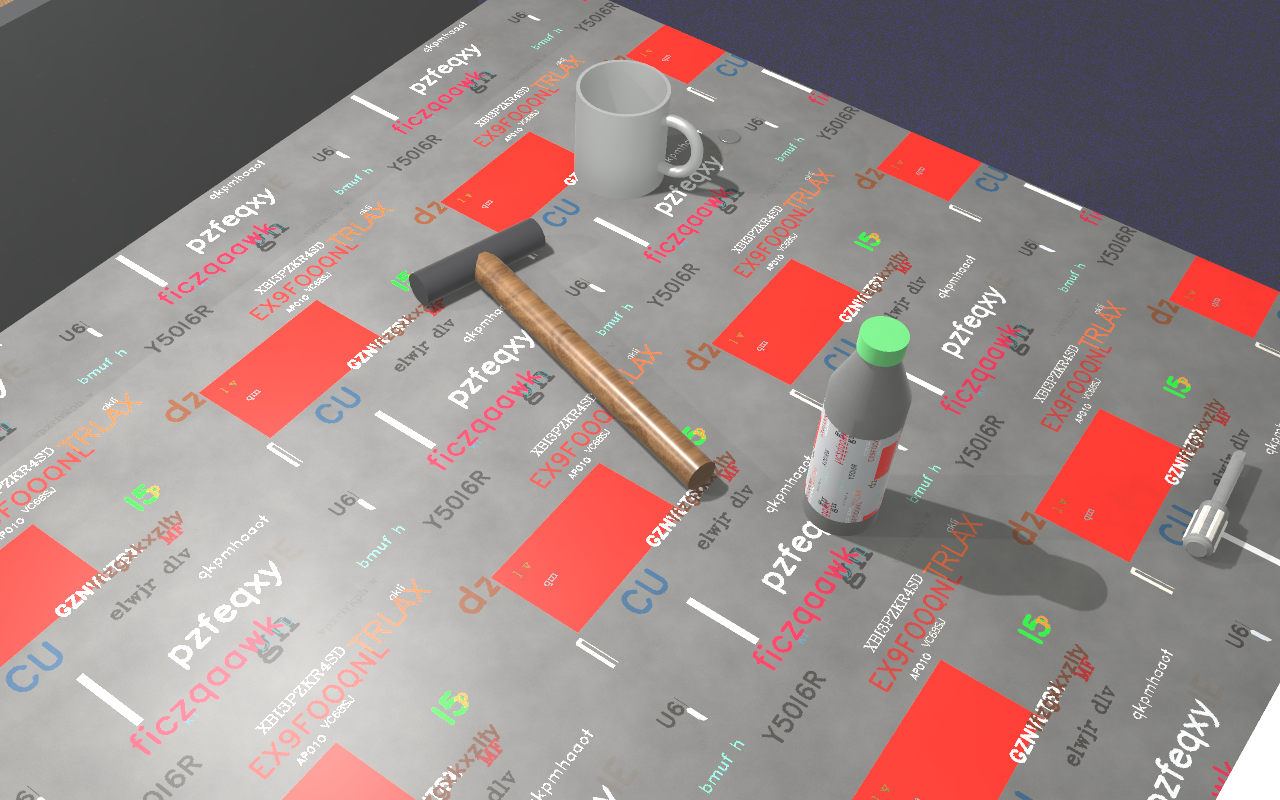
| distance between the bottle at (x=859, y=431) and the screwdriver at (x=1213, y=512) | 0.27 m |
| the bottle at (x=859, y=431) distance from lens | 0.86 m |
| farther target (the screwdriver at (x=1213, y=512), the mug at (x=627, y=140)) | the mug |
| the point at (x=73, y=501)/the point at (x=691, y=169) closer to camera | the point at (x=73, y=501) |
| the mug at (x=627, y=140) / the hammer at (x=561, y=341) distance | 0.20 m |
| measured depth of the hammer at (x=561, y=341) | 1.02 m |
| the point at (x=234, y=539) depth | 0.91 m |
